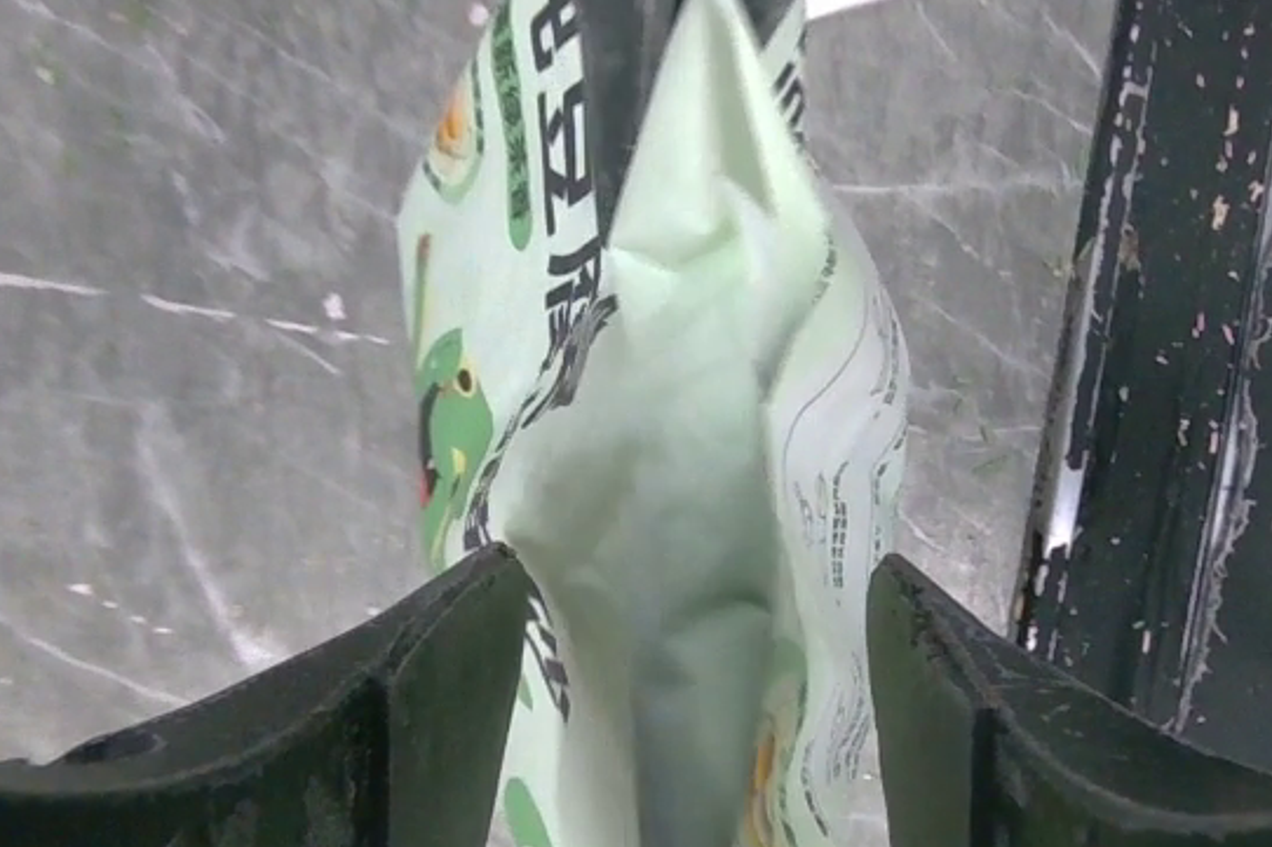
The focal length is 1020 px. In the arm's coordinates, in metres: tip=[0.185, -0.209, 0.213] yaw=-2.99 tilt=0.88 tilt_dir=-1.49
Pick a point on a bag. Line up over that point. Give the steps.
Bag: pixel (660, 369)
Where the gripper would land: (695, 566)
Gap right in the picture ≈ -0.005 m
Gap up in the picture ≈ 0.026 m
Picture right, in the arm's axes = (cos(yaw), sin(yaw)) = (cos(-2.99), sin(-2.99)) = (-0.989, -0.151)
Picture up, in the arm's axes = (-sin(yaw), cos(yaw)) = (0.151, -0.989)
Move = gap right * picture right + gap up * picture up = -0.005 * (-0.989, -0.151) + 0.026 * (0.151, -0.989) = (0.009, -0.025) m
Goal = tip + move = (0.185, -0.209) + (0.009, -0.025) = (0.194, -0.234) m
Length of the move = sqrt(0.009^2 + (-0.025)^2) = 0.027 m
Already lined up (within 0.02 m)? 0.027 >= 0.02, so no
